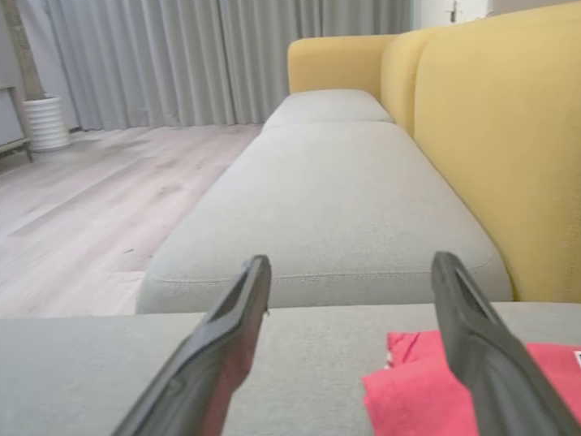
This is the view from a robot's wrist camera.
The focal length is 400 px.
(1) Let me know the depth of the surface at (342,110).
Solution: ~173 centimetres
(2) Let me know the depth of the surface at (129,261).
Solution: ~140 centimetres
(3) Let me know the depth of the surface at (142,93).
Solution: ~378 centimetres
